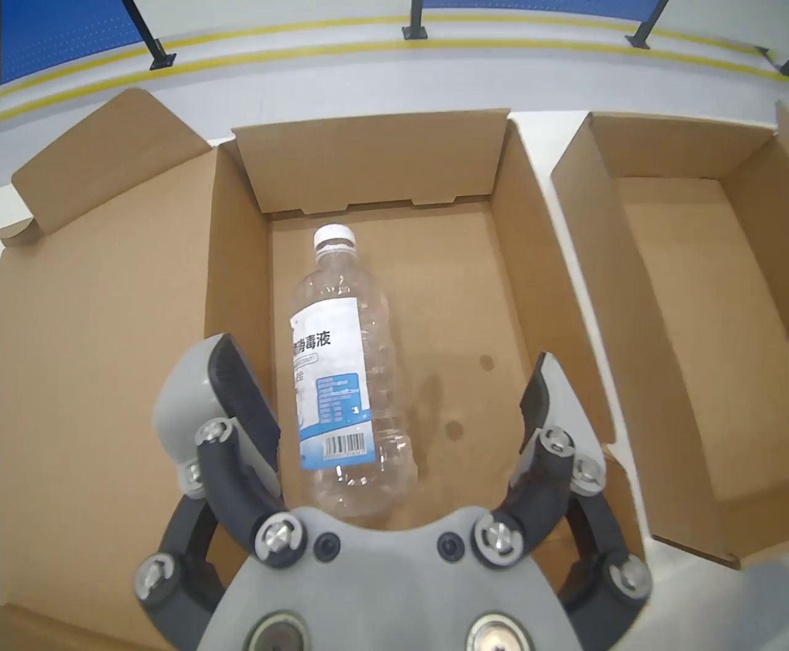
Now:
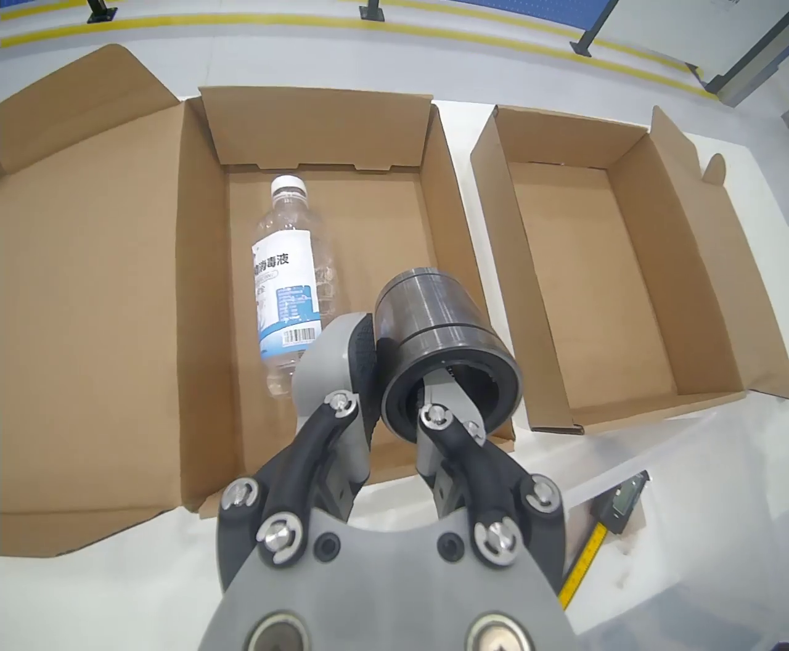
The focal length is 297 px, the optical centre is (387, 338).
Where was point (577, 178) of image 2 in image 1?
[688, 192]
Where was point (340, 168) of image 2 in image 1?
[396, 205]
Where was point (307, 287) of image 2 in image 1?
[353, 375]
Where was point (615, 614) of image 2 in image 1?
out of view
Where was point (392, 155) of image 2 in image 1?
[459, 184]
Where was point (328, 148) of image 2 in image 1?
[381, 183]
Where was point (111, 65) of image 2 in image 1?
[133, 112]
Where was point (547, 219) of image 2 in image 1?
[656, 247]
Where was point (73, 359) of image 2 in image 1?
[96, 458]
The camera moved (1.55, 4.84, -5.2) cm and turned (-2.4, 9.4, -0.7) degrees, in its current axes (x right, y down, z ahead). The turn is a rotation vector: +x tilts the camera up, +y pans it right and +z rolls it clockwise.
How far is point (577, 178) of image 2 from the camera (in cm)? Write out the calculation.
Same point in image 1: (688, 192)
Lens distortion: too large to triangulate
Depth ~ 36.8 cm
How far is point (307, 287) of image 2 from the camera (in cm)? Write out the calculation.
Same point in image 1: (353, 375)
Lens distortion: small
With the camera's turn undone = (353, 375) rotated by (2.4, -9.4, 0.7) degrees = (302, 363)
Disparity in y = 363 - 287 = 76 px
Pixels from centre = 363 - 338 = 25 px
Depth = (focal length * move down - pixels from centre * move ahead) / disparity = (297 * 4.84 - 25 * (-5.2)) / 76 = (1437.48 - (-130)) / 76 = 1567.48 / 76 = 20.6 cm
